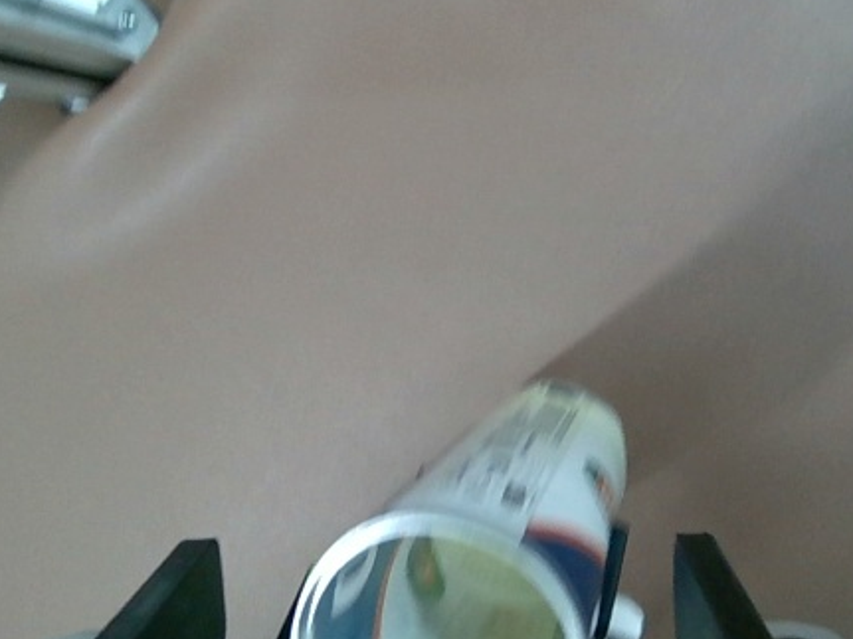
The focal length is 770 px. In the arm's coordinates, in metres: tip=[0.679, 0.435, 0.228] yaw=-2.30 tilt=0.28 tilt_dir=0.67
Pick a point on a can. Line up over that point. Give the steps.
Can: pixel (444, 622)
Spot straight below the gripper: (487, 501)
Gap right in the picture: about -0.017 m
Gap up in the picture: about -0.042 m
Picture right, in the arm's axes = (cos(yaw), sin(yaw)) = (cos(-2.30), sin(-2.30)) = (-0.666, -0.746)
Picture up, in the arm's axes = (-sin(yaw), cos(yaw)) = (0.746, -0.666)
Move = gap right * picture right + gap up * picture up = -0.017 * (-0.666, -0.746) + (-0.042) * (0.746, -0.666) = (-0.020, 0.041) m
Target = tip + move = (0.679, 0.435) + (-0.020, 0.041) = (0.659, 0.476) m
Length of the move = sqrt((-0.020)^2 + 0.041^2) = 0.046 m
Lined up to begin with (within 0.02 m)? 0.046 >= 0.02, so no
